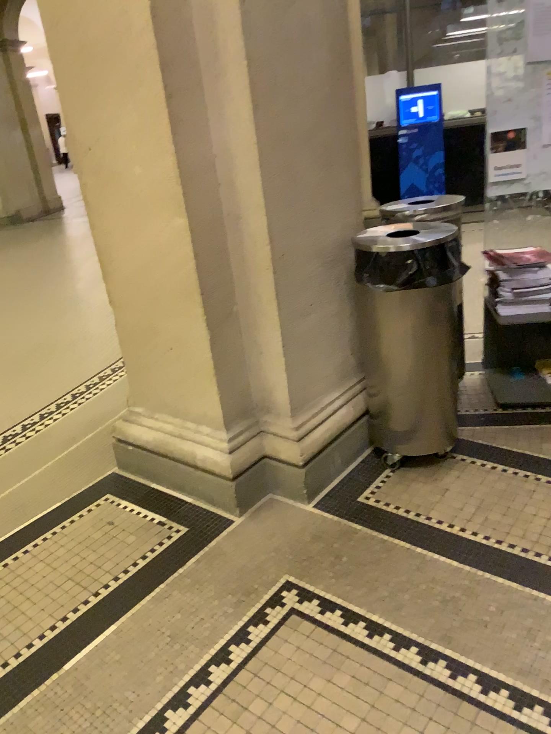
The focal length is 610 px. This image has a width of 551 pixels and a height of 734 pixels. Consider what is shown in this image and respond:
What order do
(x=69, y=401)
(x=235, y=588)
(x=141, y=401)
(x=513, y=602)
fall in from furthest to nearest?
(x=69, y=401)
(x=141, y=401)
(x=235, y=588)
(x=513, y=602)

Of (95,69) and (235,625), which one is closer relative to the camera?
(235,625)

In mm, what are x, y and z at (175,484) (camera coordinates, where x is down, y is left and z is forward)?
(498, 393, 2412)

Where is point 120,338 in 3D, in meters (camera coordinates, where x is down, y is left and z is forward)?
(-0.08, 0.62, 2.44)

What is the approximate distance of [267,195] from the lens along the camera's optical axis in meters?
2.02

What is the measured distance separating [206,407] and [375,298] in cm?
74

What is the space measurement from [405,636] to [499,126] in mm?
2135

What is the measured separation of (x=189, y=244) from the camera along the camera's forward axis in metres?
2.02

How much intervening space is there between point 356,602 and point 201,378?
3.03 ft

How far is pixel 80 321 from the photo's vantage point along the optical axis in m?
4.99

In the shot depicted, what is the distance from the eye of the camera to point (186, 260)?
204cm

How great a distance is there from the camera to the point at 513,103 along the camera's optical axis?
103 inches

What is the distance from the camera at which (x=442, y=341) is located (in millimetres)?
2260

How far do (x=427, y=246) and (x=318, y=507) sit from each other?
102cm

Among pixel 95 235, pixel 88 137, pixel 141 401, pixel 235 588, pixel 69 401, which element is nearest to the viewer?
pixel 235 588

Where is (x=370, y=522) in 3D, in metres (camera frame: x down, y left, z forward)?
(0.58, -0.34, 2.16)

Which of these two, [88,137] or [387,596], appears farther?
[88,137]

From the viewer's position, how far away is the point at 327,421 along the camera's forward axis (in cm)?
240

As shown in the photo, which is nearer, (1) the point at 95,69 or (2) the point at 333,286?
(1) the point at 95,69

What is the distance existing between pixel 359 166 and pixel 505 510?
140 cm

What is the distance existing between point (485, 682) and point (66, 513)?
1.65 meters

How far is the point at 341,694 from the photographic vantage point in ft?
5.03

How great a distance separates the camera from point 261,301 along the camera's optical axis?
2164mm
